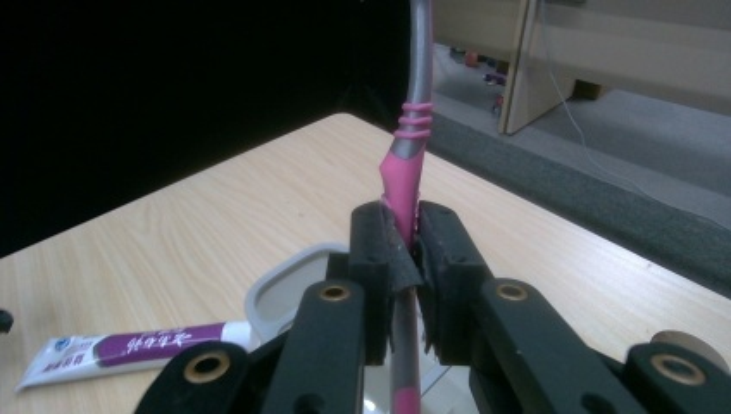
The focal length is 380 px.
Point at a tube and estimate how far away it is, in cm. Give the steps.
Position in the image: (74, 357)
Endpoints: (132, 334), (138, 369)
Apparent span = sqrt((138 - 132)^2 + (369 - 334)^2) = 36 px
Physical span: about 2.9 cm
Depth = focal length * physical span / apparent span = 380 * 2.9 / 36 = 30.6 cm
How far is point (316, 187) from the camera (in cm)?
48.6
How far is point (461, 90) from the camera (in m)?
2.02
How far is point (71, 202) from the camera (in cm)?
72.0
